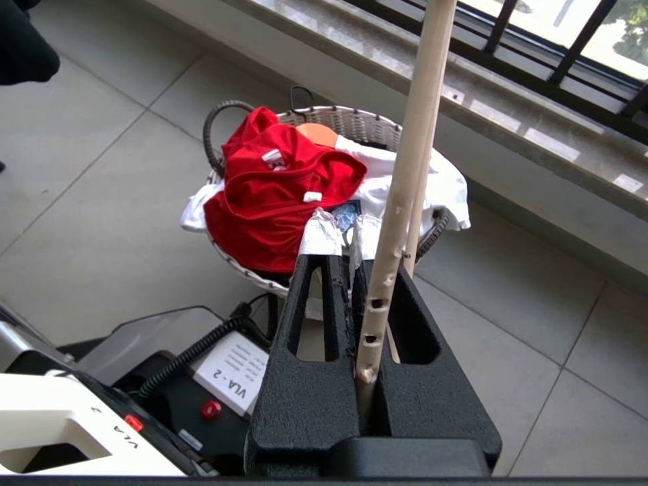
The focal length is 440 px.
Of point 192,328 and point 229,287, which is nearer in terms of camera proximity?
point 192,328

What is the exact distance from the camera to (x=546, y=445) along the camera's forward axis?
2.858ft

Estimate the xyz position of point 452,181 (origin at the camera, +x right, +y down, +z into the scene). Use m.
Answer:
(0.194, -0.095, 0.678)

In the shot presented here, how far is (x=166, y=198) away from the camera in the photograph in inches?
42.93

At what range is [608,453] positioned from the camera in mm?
865

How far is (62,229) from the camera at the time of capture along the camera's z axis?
1061 mm

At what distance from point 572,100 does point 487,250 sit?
0.362 metres

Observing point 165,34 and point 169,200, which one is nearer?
point 169,200

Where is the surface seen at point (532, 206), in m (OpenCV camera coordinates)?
(0.443, -0.078, 0.959)

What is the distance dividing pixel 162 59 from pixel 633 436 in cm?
145.7

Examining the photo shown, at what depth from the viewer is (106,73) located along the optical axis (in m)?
1.244

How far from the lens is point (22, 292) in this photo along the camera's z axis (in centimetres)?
100.2

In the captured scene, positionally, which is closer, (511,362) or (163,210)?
(511,362)

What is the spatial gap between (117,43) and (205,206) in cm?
93.1

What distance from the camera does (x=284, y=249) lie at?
644 millimetres

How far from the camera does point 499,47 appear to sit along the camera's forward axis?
813 millimetres

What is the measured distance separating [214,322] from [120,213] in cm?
52.8
